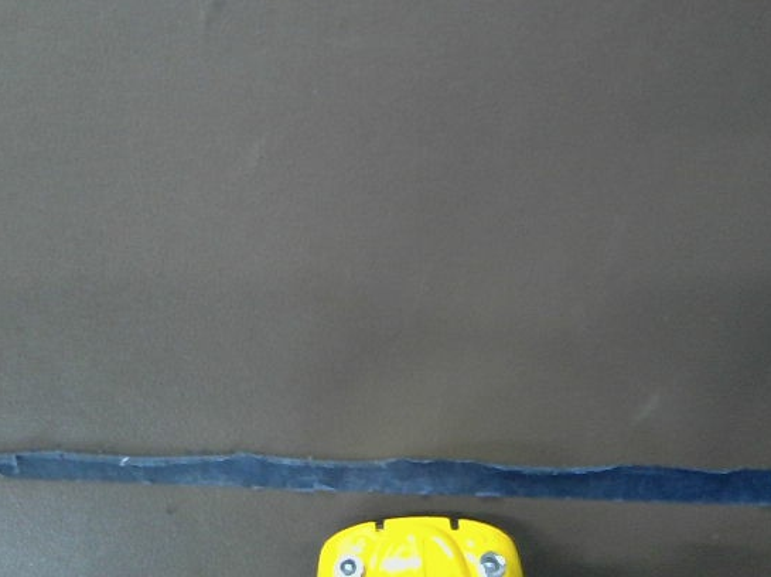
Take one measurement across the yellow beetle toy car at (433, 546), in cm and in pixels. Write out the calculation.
Real size: about 4.4 cm
Endpoints: (323, 546), (514, 546)
Apparent size = 514 - 323 = 191 px
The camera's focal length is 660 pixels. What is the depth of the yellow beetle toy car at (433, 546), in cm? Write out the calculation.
Distance = focal length * real size / apparent size = 660 * 4.4 / 191 = 15.2 cm
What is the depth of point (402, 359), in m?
0.155
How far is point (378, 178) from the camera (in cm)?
14.6
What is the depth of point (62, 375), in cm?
15.7
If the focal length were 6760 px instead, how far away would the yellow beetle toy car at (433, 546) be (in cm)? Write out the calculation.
Distance = focal length * real size / apparent size = 6760 * 4.4 / 191 = 155.7 cm
